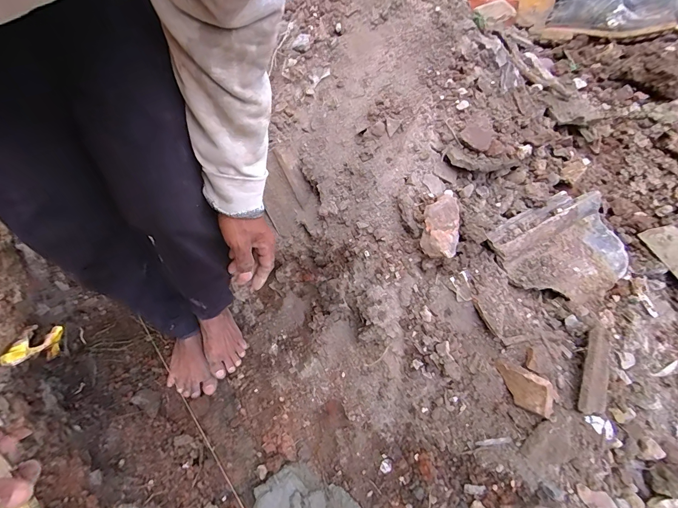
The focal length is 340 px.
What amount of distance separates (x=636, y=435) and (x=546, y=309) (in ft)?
0.926

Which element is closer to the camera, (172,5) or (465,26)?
(172,5)

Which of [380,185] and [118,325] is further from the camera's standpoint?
[118,325]

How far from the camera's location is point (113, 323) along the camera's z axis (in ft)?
2.736

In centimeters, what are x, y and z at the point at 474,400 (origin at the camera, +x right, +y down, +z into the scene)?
(25.4, 27.5, 63.0)

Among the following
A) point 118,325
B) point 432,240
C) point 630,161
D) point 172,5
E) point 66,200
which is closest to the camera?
point 172,5

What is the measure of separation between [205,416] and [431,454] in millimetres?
488

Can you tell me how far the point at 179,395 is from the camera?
75.9 cm

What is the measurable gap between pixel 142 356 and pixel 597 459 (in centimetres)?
96.0

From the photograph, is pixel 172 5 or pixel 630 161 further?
pixel 630 161

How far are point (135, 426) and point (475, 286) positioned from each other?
72.8 cm

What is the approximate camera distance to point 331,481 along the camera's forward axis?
2.180 feet

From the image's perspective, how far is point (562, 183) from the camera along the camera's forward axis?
667mm

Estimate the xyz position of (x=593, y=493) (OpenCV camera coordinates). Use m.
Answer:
(0.421, 0.396, 0.555)

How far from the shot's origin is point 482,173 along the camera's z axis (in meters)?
0.632

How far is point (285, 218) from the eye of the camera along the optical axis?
0.736m

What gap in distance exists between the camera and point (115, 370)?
746 millimetres

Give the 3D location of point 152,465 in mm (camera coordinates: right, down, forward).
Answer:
(-357, 406, 645)

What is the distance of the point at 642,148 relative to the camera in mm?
718

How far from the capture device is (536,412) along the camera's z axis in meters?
0.575

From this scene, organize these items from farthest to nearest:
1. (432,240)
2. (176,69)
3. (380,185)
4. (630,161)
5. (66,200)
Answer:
(630,161)
(380,185)
(432,240)
(66,200)
(176,69)

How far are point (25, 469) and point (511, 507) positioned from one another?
68.1 cm

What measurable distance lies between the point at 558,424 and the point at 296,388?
0.497 m
